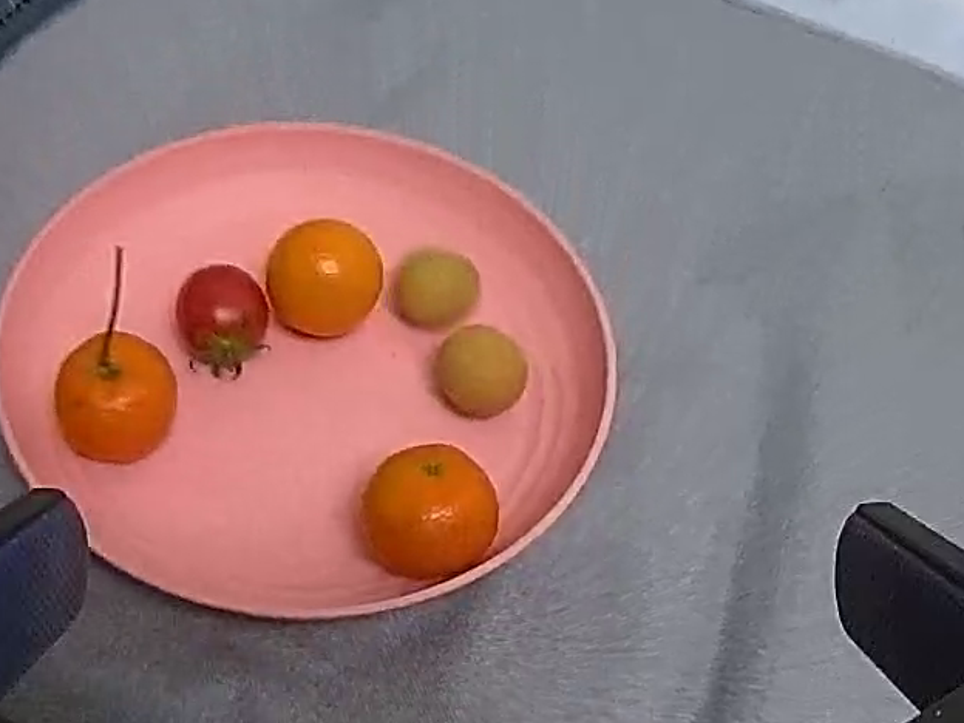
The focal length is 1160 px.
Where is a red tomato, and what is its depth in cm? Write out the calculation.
Location: (221, 311)
Edges: (184, 285), (257, 350)
Size in the image = sqrt((257 - 184)^2 + (350 - 285)^2) = 98 px
Actual size: about 3.3 cm
Distance = focal length * actual size / size in the image = 1160 * 3.3 / 98 = 39.1 cm
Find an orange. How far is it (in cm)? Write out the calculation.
Location: (427, 499)
Edges: (362, 512), (498, 512)
Size in the image = 498 - 362 = 136 px
Actual size: about 3.9 cm
Distance = focal length * actual size / size in the image = 1160 * 3.9 / 136 = 33.3 cm
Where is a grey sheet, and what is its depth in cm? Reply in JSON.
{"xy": [762, 186], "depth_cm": 48.2}
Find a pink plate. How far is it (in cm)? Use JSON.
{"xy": [238, 513], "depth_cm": 34.0}
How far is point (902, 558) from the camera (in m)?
0.115
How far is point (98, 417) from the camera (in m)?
0.332
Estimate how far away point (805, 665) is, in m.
0.321
